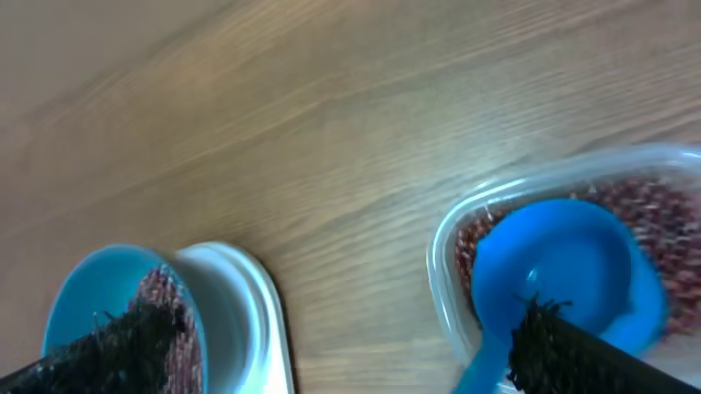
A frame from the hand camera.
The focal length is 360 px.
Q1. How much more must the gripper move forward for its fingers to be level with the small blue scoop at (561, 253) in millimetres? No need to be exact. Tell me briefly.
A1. 112 millimetres from the fingertips.

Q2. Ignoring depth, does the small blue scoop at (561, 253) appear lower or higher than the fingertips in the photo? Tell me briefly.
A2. In the photo, the small blue scoop at (561, 253) appears higher than the fingertips.

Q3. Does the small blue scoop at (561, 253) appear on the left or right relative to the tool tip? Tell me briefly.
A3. Right, judging by the image.

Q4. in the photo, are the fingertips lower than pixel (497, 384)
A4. No.

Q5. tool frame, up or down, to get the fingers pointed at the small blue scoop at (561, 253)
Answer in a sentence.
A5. Shift down.

